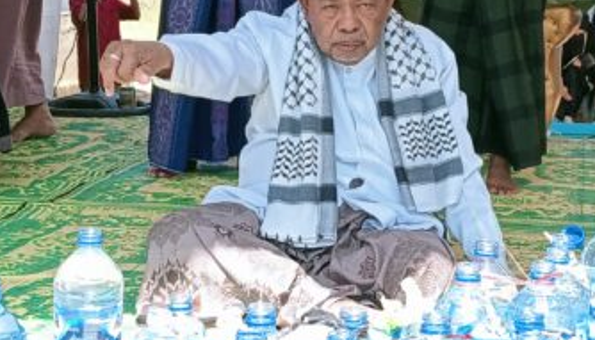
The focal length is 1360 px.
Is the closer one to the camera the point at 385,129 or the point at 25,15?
the point at 385,129

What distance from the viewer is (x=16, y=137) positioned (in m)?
6.27

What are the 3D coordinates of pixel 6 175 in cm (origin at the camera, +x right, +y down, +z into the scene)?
(-115, 2, 545)

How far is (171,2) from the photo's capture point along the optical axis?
5.16m

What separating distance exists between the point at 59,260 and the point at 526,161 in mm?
2106

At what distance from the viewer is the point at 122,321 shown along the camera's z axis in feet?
10.7

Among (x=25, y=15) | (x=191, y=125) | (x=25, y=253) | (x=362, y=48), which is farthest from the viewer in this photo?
(x=25, y=15)

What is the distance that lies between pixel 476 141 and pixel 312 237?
87.9 inches

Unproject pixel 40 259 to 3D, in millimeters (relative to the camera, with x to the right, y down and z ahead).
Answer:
(-774, 269, 4149)

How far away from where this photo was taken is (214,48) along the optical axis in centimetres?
327

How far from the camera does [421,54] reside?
3.48 meters

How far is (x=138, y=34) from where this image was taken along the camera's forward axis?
17245mm

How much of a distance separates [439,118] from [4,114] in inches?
93.6

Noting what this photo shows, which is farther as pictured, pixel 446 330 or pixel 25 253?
pixel 25 253

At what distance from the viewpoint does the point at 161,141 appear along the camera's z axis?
5.44 meters

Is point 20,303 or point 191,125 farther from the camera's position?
point 191,125

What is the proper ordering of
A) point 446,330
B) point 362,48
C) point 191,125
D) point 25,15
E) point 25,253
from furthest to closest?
point 25,15 → point 191,125 → point 25,253 → point 362,48 → point 446,330

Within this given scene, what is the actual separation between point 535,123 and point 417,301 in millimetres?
2613

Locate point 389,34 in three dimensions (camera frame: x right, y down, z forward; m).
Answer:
(0.23, -0.34, 3.47)

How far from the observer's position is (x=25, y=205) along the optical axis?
16.1 feet

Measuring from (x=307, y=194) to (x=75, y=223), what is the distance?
1.54m

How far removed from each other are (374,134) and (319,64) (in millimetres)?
251

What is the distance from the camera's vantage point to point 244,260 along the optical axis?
3.32 metres
